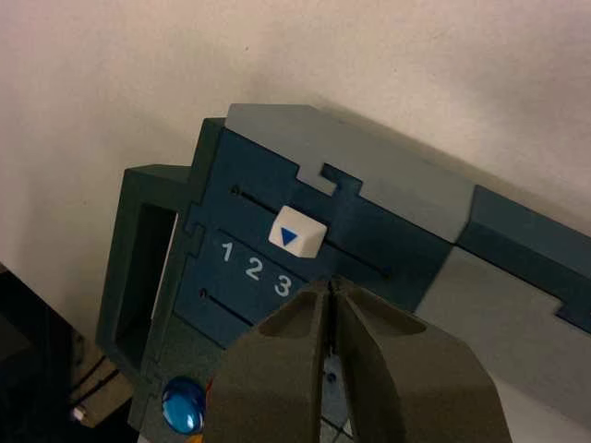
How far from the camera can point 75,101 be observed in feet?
1.051

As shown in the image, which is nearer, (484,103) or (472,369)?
(472,369)

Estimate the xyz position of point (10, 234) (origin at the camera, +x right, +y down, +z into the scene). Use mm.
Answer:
(-295, 14, 410)

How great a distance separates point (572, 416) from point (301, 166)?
12.7 centimetres

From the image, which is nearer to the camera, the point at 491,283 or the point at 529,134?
the point at 491,283

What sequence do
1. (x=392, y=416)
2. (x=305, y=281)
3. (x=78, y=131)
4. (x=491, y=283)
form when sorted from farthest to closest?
(x=78, y=131), (x=305, y=281), (x=491, y=283), (x=392, y=416)

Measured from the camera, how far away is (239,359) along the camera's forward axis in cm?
7.8

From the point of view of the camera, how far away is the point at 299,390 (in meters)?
0.070

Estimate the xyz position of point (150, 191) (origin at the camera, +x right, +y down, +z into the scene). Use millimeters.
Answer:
(-68, -14, 186)

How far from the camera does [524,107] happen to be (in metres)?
0.185

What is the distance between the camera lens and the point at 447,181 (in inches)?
6.45

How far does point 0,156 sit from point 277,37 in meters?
0.319

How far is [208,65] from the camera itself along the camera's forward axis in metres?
0.257

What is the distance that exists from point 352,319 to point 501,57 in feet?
0.517

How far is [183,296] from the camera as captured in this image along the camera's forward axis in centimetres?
19.4

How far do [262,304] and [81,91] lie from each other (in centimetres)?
25.2

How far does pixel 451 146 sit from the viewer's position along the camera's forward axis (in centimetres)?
20.4

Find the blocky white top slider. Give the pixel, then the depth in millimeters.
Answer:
[297, 233], 141 millimeters
